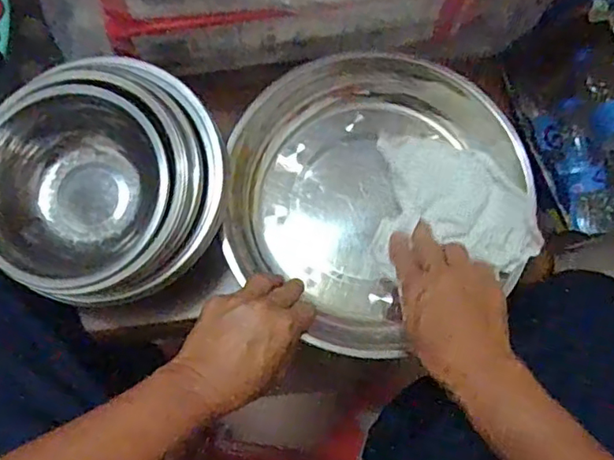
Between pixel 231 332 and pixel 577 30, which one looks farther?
pixel 577 30

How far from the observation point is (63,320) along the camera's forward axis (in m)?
0.49

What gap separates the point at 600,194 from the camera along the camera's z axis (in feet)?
2.76

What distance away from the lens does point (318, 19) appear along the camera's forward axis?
1.599ft

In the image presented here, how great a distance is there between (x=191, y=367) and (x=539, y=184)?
0.55m

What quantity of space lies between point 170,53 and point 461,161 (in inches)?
11.04

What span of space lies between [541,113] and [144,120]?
0.66 metres

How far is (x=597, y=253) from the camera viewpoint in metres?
0.85

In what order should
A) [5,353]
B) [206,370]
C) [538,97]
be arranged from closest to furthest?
1. [206,370]
2. [5,353]
3. [538,97]

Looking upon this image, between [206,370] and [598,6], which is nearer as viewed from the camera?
[206,370]

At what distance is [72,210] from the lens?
0.46 m

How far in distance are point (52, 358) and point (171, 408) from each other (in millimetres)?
165

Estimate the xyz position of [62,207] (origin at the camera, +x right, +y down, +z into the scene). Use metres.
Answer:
(-0.197, -0.018, 0.460)

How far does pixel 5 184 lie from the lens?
1.449ft

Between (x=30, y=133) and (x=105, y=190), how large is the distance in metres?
0.07

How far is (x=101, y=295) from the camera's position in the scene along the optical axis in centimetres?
42.8

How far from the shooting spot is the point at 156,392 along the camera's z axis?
1.266 ft

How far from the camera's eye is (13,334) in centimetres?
46.7

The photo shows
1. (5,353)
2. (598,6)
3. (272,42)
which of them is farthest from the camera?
(598,6)

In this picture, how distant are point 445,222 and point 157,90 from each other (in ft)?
0.90

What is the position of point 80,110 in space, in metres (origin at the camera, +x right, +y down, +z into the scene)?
(-0.177, -0.093, 0.447)

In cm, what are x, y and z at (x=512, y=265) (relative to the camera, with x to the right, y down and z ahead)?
(17.0, 2.9, 47.6)
